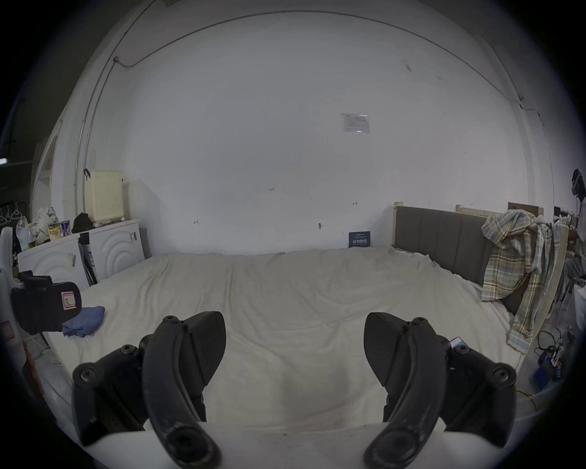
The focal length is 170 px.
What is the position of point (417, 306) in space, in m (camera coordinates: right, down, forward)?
(0.418, 0.241, 0.455)

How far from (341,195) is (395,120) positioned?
2.770ft

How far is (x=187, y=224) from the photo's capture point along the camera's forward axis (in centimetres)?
127.1

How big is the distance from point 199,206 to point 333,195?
1.036 metres

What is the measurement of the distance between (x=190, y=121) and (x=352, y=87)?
4.548 ft

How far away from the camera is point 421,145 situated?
1108mm

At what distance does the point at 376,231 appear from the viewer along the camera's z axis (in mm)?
1256

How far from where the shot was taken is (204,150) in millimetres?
1162

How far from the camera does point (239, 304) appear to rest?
58.3 cm

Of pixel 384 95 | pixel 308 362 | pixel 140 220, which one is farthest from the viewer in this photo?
pixel 140 220

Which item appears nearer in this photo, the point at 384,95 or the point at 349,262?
the point at 349,262

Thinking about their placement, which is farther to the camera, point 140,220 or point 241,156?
point 140,220

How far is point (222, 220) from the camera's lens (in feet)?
4.128

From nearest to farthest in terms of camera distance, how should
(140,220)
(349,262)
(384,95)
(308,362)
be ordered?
(308,362)
(349,262)
(384,95)
(140,220)

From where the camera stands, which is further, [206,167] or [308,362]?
[206,167]

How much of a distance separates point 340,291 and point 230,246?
3.101 ft

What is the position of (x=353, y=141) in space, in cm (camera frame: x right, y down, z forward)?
(45.8, -69.9, 113.4)

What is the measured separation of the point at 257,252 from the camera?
1293 mm

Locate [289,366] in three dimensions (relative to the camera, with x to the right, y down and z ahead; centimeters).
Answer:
(-0.9, 30.9, 33.1)

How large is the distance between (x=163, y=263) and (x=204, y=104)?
1324 mm

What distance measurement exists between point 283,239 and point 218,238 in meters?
0.517

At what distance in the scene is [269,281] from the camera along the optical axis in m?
0.768

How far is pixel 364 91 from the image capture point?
1.033 meters
